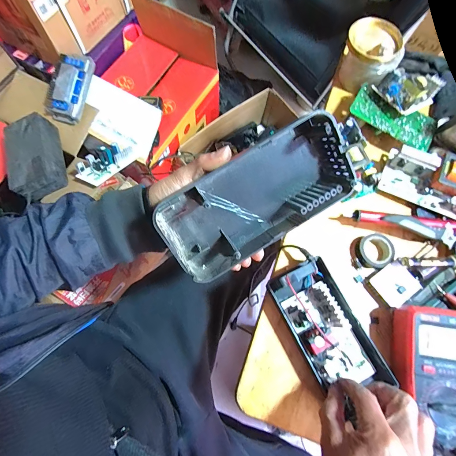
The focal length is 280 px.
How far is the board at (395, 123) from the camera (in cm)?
45.1
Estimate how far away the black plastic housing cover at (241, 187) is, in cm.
30.9
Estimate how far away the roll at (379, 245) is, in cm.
40.7
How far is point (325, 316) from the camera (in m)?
0.33
